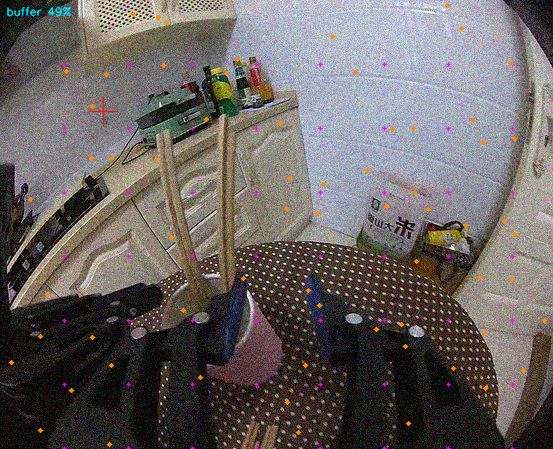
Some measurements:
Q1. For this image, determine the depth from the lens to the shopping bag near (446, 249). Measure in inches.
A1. 24.6

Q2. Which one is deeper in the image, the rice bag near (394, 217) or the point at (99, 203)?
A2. rice bag near (394, 217)

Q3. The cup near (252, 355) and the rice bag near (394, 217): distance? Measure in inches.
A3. 29.4

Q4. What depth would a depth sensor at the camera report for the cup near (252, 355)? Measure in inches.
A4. 5.1

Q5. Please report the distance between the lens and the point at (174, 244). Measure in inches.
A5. 24.9

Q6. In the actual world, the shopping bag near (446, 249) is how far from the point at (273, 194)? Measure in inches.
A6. 30.4

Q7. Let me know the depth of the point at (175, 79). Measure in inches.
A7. 33.0

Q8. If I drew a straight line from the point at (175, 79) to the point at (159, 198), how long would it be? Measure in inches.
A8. 30.7

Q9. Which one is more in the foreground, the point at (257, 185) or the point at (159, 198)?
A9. point at (159, 198)

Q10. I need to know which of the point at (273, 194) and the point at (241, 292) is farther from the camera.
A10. point at (273, 194)

